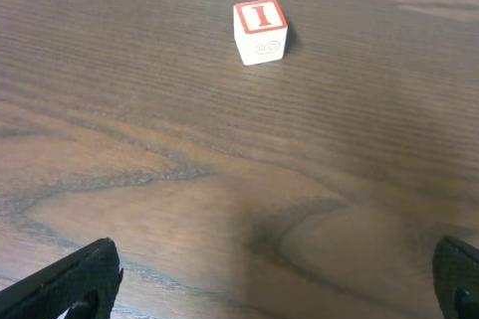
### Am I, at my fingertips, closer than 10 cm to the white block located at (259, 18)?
No.

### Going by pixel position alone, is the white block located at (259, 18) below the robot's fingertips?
No.

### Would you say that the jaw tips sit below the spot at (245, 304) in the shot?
No.

